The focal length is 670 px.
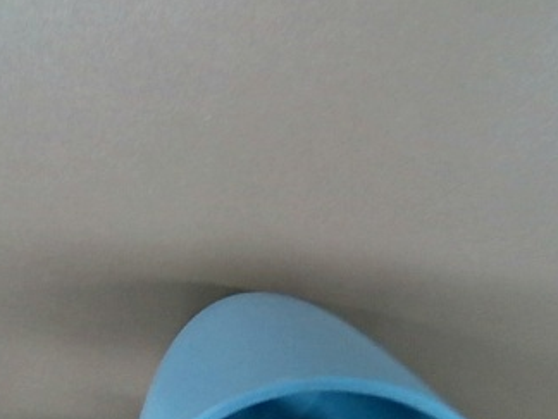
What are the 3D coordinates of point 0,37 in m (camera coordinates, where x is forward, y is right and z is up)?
(0.193, -0.084, 0.052)

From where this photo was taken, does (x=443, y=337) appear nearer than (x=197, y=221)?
No

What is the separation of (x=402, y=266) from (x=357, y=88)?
60 millimetres

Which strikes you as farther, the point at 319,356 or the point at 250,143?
the point at 250,143

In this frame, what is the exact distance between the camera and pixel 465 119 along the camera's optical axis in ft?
0.728

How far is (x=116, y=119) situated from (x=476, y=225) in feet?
0.398

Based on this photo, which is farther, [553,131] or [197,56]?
[553,131]

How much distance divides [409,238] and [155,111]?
0.092 meters

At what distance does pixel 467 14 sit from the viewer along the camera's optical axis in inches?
8.50

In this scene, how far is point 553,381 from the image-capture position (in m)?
0.245

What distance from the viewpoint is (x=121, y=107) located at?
0.203 meters

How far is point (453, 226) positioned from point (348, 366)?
0.102 m

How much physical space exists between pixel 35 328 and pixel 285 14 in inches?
5.04

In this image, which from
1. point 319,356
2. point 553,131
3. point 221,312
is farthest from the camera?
point 553,131

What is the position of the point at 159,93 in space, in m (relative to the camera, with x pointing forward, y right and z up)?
(0.204, -0.037, 0.036)

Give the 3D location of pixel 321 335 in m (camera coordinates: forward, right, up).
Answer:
(0.164, 0.010, -0.030)

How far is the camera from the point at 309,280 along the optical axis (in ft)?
0.731

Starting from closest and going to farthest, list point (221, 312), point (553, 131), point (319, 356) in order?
1. point (319, 356)
2. point (221, 312)
3. point (553, 131)

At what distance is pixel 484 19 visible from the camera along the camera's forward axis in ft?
0.712

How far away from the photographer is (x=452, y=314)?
9.20 inches

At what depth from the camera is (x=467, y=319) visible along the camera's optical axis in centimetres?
23.5

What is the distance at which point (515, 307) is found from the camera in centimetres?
23.7

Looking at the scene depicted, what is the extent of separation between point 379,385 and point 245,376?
2.6cm
